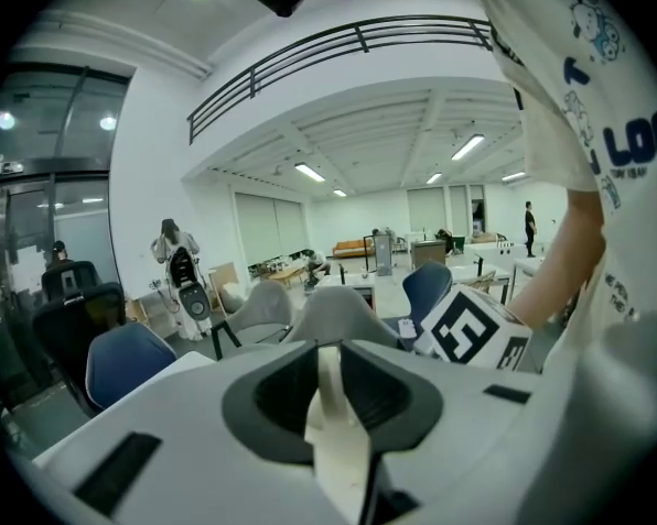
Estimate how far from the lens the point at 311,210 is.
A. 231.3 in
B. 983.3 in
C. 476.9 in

A

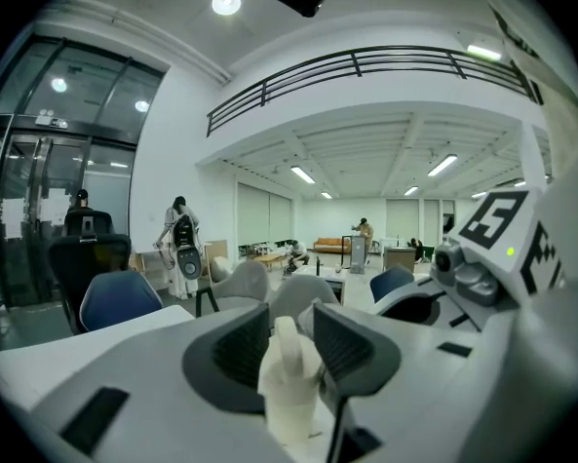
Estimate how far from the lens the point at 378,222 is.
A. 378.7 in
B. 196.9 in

B

